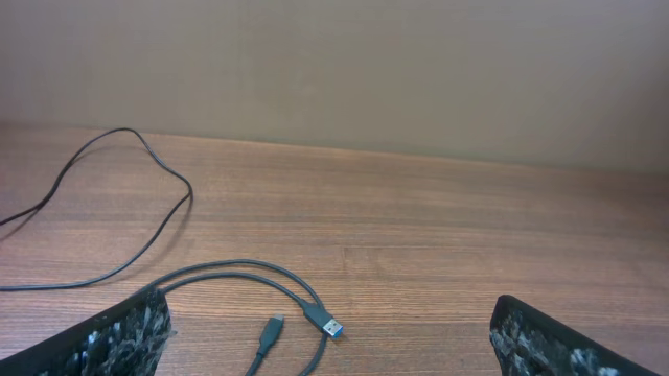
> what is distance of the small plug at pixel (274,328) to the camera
~28.1 centimetres
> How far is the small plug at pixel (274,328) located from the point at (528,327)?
~23.9 centimetres
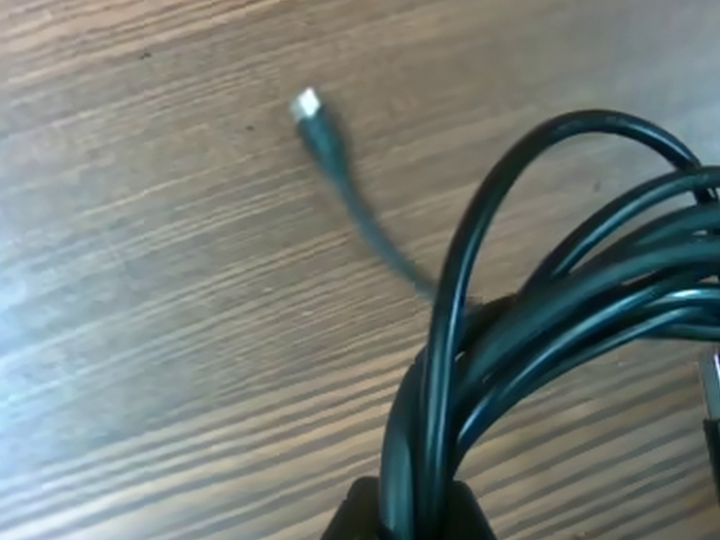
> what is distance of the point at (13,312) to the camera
~22.7 centimetres
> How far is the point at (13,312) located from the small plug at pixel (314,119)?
~11.5 centimetres
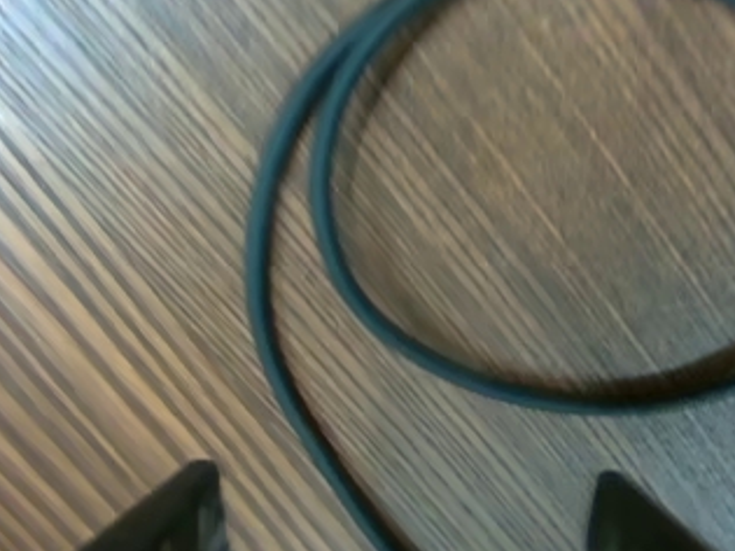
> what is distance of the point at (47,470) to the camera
~17.6 centimetres
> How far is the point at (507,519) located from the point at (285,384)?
~5.4 centimetres
